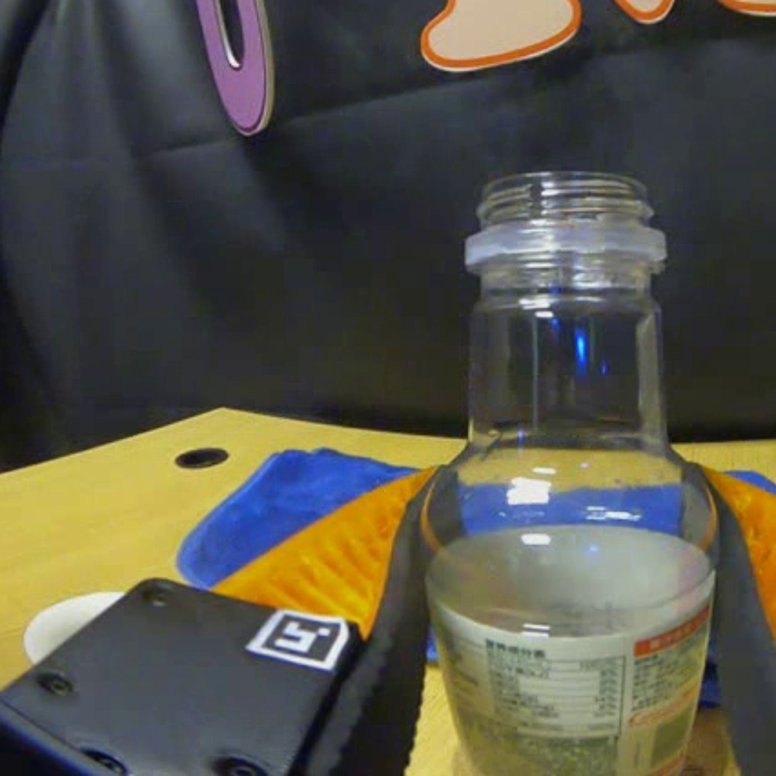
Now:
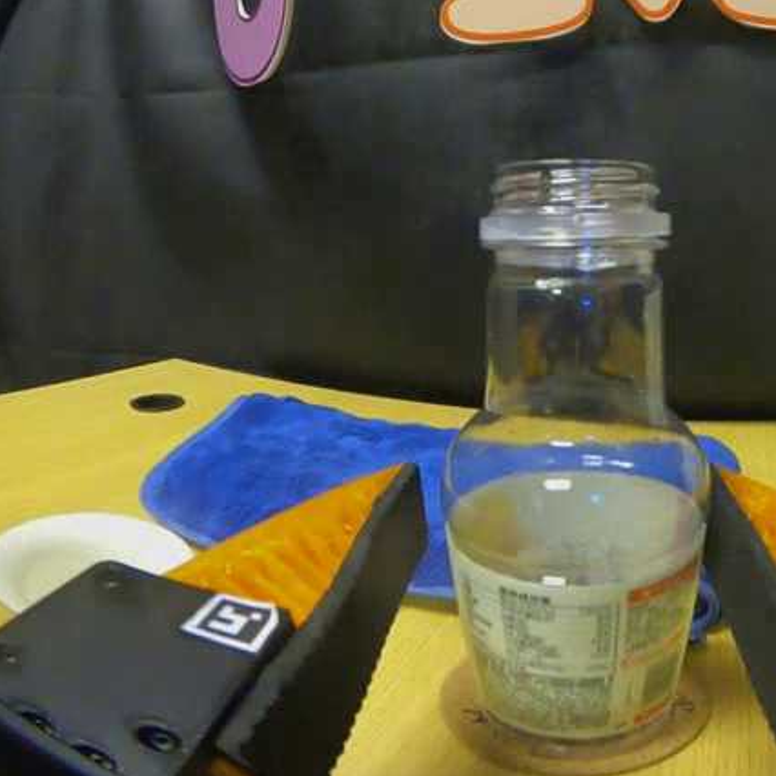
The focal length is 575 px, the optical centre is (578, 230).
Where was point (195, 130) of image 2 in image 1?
[208, 184]
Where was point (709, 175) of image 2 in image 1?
[729, 183]
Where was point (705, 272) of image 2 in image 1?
[735, 284]
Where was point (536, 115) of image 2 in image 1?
[539, 137]
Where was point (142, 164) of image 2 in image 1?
[163, 220]
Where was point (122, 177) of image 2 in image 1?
[146, 234]
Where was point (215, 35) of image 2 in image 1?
[214, 85]
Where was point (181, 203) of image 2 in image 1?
[204, 255]
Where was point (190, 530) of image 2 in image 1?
hidden
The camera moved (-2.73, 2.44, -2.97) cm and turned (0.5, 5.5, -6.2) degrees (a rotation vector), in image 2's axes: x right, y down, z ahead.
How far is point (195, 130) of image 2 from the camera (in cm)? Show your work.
In image 1: (208, 184)
Lens distortion: too large to triangulate
Estimated depth ≈ 53.9 cm
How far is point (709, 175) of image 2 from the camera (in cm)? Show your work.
In image 1: (729, 183)
Lens distortion: too large to triangulate
Estimated depth ≈ 43.2 cm
